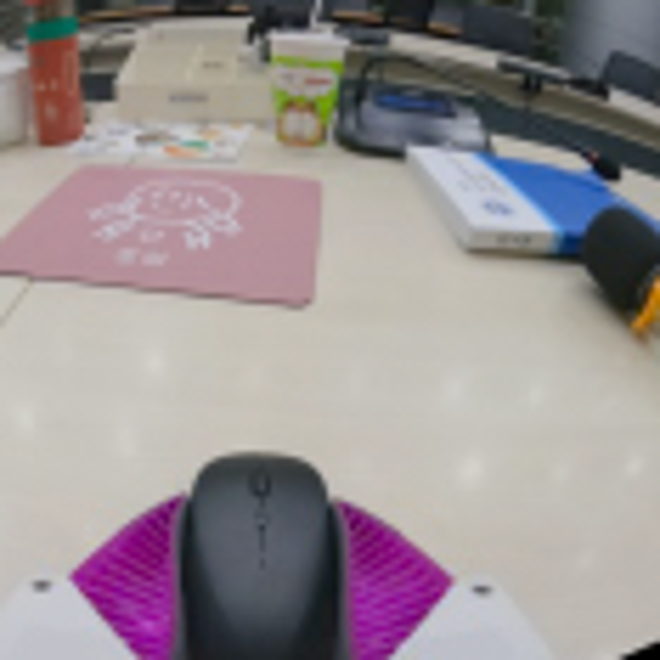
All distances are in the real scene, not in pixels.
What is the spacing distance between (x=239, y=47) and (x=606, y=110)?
1628 millimetres

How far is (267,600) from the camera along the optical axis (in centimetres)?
12.6

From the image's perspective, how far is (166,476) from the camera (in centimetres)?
20.7

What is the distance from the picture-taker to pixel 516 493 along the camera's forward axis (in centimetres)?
22.3

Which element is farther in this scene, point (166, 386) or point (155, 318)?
point (155, 318)

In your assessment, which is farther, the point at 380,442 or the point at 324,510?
the point at 380,442

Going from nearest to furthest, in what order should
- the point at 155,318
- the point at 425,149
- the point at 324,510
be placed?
the point at 324,510 < the point at 155,318 < the point at 425,149

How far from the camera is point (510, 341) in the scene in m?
0.316

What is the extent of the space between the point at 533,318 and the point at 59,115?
0.561 meters

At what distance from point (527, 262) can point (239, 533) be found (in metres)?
0.353

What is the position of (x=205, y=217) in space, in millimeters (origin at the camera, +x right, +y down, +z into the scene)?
(-101, -94, 393)

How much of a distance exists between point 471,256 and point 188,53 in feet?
1.685

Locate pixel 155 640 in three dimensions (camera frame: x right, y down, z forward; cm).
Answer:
(-3.2, 6.3, 8.0)

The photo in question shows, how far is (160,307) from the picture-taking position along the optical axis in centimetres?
30.0

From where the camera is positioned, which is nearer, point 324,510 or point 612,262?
point 324,510

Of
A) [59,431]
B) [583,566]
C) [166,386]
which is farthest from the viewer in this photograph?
[166,386]

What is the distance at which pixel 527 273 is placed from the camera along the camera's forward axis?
0.390 m

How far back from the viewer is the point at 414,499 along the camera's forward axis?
216 mm

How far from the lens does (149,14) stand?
2.744m

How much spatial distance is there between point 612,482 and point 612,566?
5.4 centimetres

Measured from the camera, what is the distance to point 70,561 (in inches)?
6.52

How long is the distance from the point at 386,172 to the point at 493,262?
0.626 feet

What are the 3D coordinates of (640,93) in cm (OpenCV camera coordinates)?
(231.8, -164.7, 268.8)
